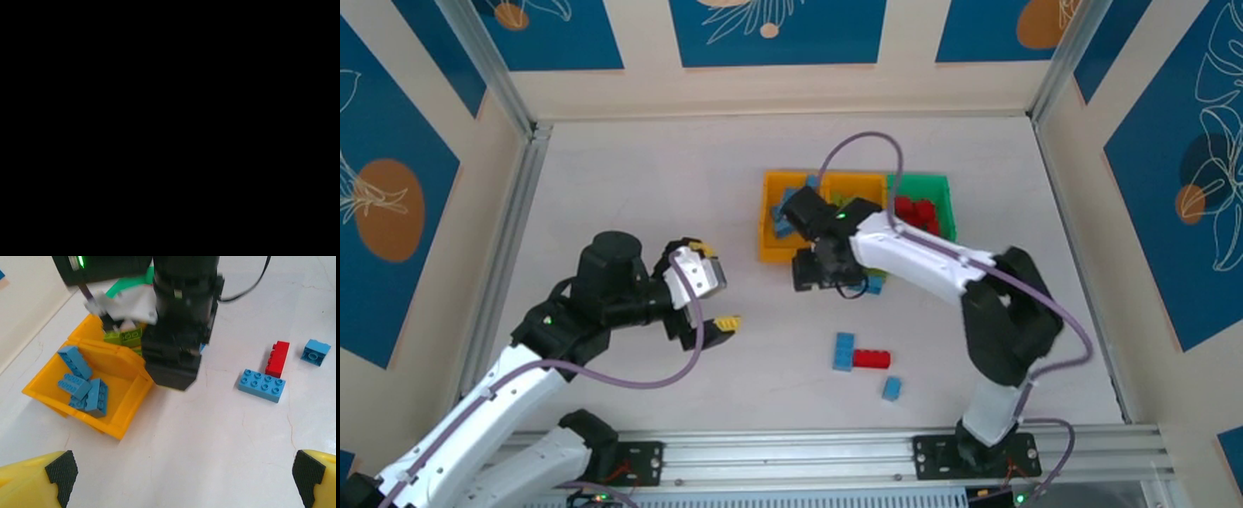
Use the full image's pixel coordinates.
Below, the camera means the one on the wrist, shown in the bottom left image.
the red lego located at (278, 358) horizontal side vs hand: right
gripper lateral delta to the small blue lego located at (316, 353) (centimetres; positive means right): +21.0
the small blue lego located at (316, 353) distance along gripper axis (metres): 0.257
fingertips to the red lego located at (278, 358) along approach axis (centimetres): 25.4
